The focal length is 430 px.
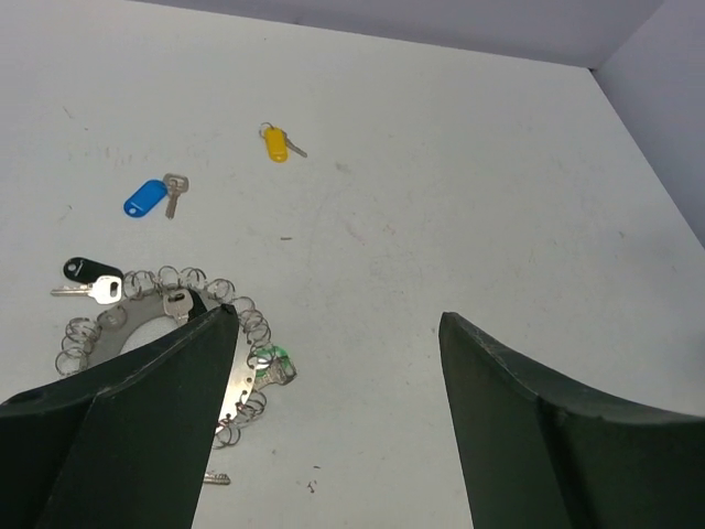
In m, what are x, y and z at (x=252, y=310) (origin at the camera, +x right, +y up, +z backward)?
(-0.092, -0.039, -0.411)

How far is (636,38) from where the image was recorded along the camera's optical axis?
2.712ft

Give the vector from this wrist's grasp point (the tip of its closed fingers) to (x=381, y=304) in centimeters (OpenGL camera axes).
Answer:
(3.8, -2.0, -31.1)

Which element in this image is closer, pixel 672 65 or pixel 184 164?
pixel 184 164

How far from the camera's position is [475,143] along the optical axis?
0.64 metres

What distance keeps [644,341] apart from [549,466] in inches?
24.56

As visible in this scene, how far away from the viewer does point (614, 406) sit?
0.07 metres

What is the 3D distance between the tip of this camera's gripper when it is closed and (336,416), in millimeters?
269

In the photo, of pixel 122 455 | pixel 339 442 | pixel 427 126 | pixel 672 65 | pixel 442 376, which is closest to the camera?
pixel 122 455

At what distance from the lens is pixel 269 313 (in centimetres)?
41.4

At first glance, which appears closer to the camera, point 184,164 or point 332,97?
point 184,164

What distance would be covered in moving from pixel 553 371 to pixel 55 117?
51.0cm

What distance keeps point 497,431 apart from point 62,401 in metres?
0.08

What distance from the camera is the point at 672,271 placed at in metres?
0.66

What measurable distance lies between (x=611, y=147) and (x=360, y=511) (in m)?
0.74

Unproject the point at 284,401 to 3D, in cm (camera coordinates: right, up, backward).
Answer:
(-5.8, -11.7, -38.2)

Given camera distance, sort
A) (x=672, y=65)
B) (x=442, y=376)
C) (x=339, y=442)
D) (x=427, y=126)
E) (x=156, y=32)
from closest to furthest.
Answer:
(x=339, y=442), (x=442, y=376), (x=156, y=32), (x=427, y=126), (x=672, y=65)

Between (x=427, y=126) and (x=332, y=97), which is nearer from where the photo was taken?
(x=332, y=97)

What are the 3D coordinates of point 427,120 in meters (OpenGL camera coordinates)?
(0.112, 0.214, -0.622)

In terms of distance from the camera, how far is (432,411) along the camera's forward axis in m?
0.42

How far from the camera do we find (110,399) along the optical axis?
0.244 ft

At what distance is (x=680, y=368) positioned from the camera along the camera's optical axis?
1.865 ft

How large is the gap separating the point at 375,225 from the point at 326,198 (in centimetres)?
6.4

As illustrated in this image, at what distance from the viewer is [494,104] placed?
0.70 m

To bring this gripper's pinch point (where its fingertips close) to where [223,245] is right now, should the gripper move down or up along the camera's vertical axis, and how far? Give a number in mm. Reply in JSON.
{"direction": "up", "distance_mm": 41}

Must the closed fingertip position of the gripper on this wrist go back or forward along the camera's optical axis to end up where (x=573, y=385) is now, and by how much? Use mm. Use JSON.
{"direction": "back", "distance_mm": 64}

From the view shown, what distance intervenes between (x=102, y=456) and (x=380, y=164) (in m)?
0.51
